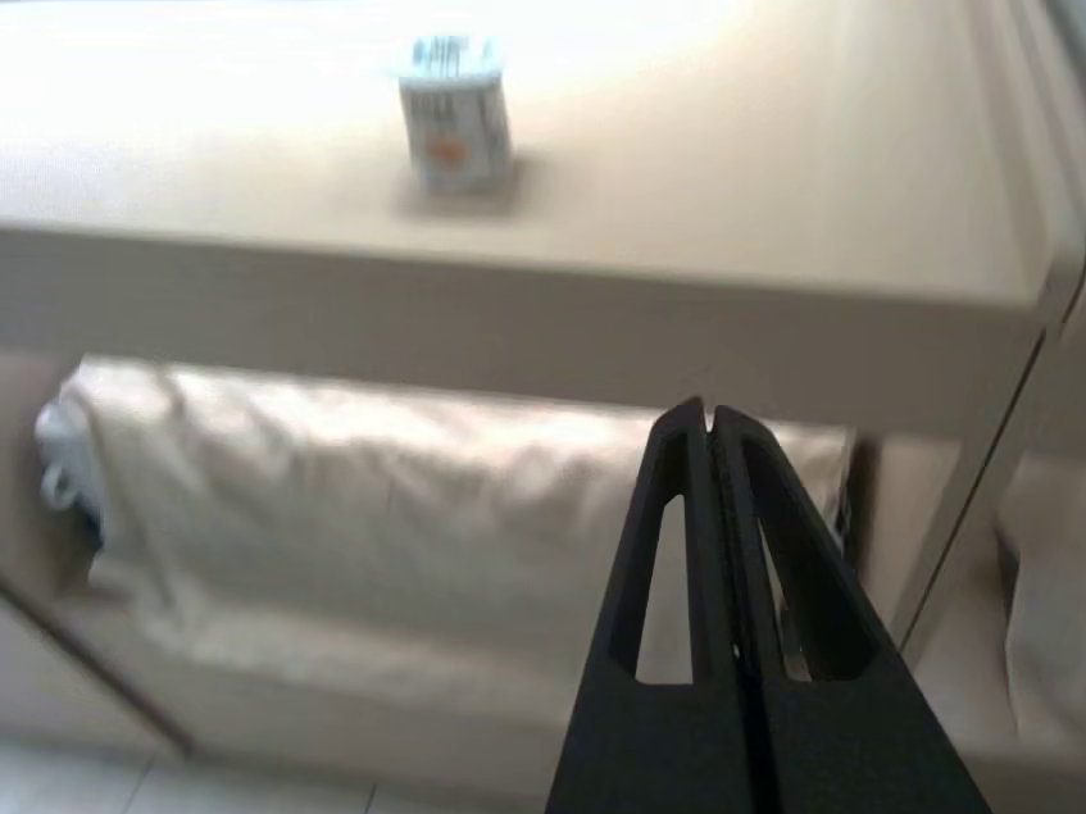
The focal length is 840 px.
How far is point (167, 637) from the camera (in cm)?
83.0
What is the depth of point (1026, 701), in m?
0.753
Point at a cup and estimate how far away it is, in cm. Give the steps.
Location: (454, 116)
Edge pixels: (405, 121), (504, 108)
Apparent size = √((504 − 405)² + (121 − 108)²) = 100 px
Actual size ≈ 4.8 cm
Depth = focal length × actual size / apparent size = 840 × 4.8 / 100 = 40.3 cm
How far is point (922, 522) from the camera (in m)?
0.517
